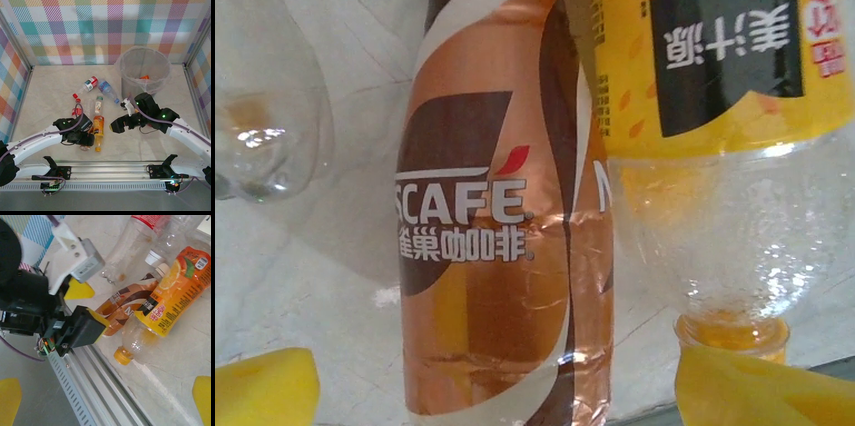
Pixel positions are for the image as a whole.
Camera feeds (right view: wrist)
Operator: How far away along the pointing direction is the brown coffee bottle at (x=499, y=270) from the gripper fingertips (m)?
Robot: 0.012 m.
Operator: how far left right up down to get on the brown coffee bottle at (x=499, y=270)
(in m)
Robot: 0.001 m to the right, 0.017 m up.
